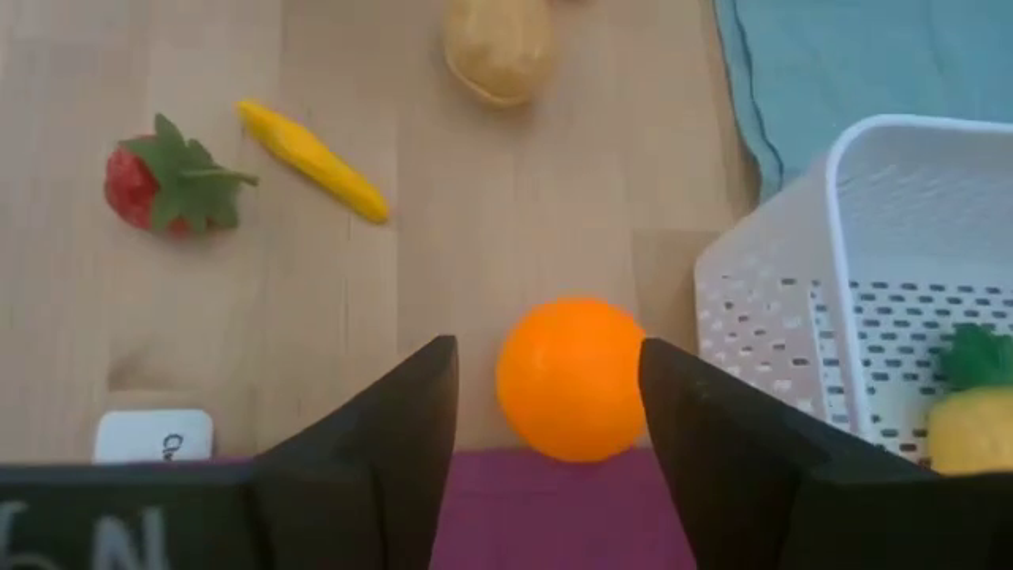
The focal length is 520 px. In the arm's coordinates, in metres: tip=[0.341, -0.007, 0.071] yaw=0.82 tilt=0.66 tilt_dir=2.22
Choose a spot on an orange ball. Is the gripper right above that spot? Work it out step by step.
Orange ball: pixel (567, 390)
Going straight down, the gripper lands at: (515, 389)
Gap right in the image ≈ 0.014 m
Gap up in the image ≈ 0.000 m
Image right, in the arm's axes = (cos(yaw), sin(yaw)) = (cos(0.82), sin(0.82)) = (0.682, 0.731)
Image up, in the arm's axes = (-sin(yaw), cos(yaw)) = (-0.731, 0.682)
Move = gap right × image right + gap up × image up = 0.014 × (0.682, 0.731) + 0.000 × (-0.731, 0.682) = (0.010, 0.010) m
New position = tip + move = (0.341, -0.007) + (0.010, 0.010) = (0.351, 0.003) m
Distance to move = √(0.010² + 0.010²) = 0.014 m
Lined up (within 0.02 m)? 0.014 < 0.02, so yes
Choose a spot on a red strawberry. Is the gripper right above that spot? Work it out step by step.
Red strawberry: pixel (170, 190)
Going straight down, the gripper lands at: (515, 389)
Gap right in the image ≈ -0.112 m
Gap up in the image ≈ 0.060 m
Image right, in the arm's axes = (cos(yaw), sin(yaw)) = (cos(0.82), sin(0.82)) = (0.682, 0.731)
Image up, in the arm's axes = (-sin(yaw), cos(yaw)) = (-0.731, 0.682)
Move = gap right × image right + gap up × image up = -0.112 × (0.682, 0.731) + 0.060 × (-0.731, 0.682) = (-0.120, -0.041) m
New position = tip + move = (0.341, -0.007) + (-0.120, -0.041) = (0.221, -0.048) m
Distance to move = √((-0.120)² + (-0.041)²) = 0.127 m
Lined up (within 0.02 m)? 0.127 ≥ 0.02, so no
